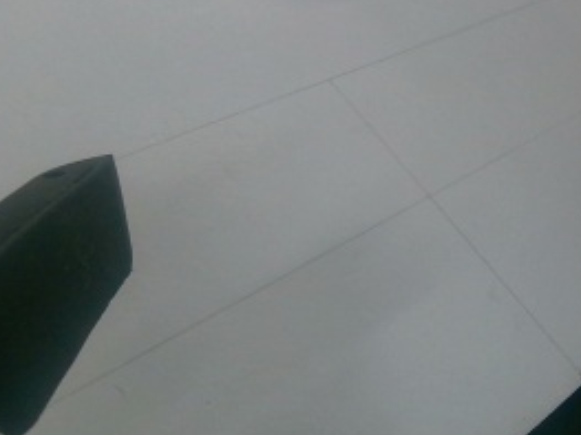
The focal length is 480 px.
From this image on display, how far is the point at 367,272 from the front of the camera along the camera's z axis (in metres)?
0.215

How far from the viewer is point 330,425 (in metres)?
0.182

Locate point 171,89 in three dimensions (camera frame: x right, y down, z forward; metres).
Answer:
(-0.063, -0.069, 0.264)

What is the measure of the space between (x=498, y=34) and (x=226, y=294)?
0.251m

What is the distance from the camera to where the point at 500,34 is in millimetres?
311

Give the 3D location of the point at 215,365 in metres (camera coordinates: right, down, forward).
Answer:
(-0.029, 0.058, 0.191)

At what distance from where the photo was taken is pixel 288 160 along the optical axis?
24.5 cm

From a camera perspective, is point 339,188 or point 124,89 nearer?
point 339,188

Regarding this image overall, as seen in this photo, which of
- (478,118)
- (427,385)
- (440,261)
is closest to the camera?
(427,385)

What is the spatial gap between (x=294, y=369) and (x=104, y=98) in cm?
17.0

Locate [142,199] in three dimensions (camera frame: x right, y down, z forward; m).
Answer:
(-0.067, -0.008, 0.228)

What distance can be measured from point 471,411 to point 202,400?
10.6cm

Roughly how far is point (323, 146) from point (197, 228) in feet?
0.256

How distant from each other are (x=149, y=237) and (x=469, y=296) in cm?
14.6

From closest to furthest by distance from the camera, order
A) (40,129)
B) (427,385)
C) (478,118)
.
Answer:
(427,385) < (40,129) < (478,118)

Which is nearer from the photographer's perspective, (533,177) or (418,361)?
(418,361)

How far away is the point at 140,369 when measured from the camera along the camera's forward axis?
0.619 feet

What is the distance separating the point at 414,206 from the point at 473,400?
0.308ft

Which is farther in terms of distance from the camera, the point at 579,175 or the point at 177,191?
the point at 579,175

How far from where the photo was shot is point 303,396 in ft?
0.611

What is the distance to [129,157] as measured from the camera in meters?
0.239

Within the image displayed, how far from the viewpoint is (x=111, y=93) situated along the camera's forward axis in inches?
10.22

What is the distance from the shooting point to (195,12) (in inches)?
11.75
